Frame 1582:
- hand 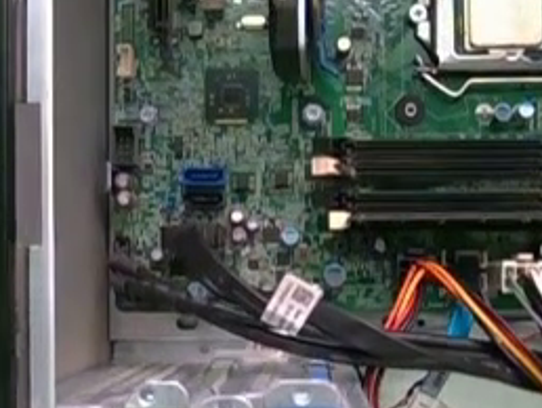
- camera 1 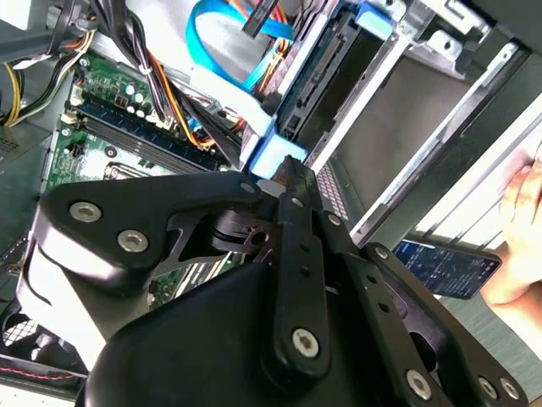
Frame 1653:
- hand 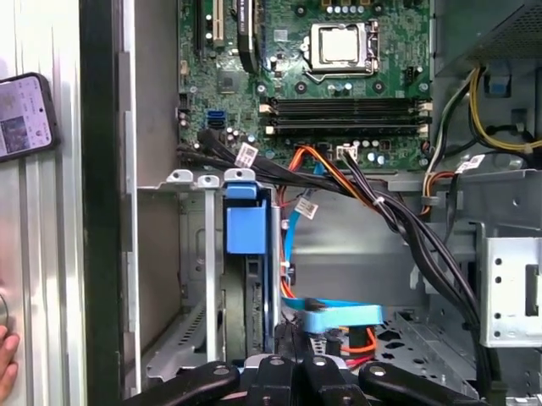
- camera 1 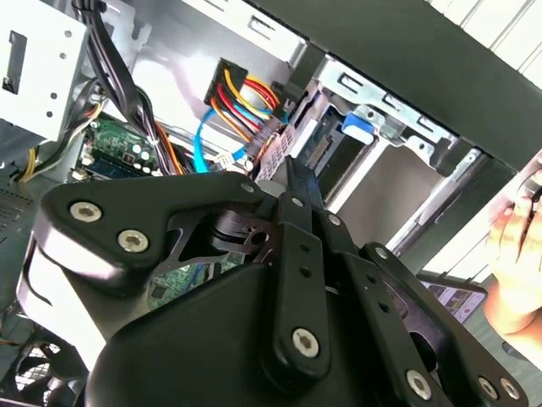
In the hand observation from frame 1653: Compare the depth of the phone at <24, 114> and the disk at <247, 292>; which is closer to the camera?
The disk

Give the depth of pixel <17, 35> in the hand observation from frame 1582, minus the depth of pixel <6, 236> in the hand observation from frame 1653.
-0.168 m

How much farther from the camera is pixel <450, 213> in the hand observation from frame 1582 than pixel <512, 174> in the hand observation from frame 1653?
0.118 m

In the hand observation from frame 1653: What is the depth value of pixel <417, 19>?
0.318 m

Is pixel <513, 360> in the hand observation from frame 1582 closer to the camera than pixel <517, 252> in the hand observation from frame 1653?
No

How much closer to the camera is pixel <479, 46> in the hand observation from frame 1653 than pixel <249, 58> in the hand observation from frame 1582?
0.076 m

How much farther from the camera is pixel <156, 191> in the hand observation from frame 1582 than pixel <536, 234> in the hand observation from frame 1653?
0.147 m

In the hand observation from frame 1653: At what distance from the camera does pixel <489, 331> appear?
0.181 m

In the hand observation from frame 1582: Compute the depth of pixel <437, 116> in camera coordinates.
0.333 m

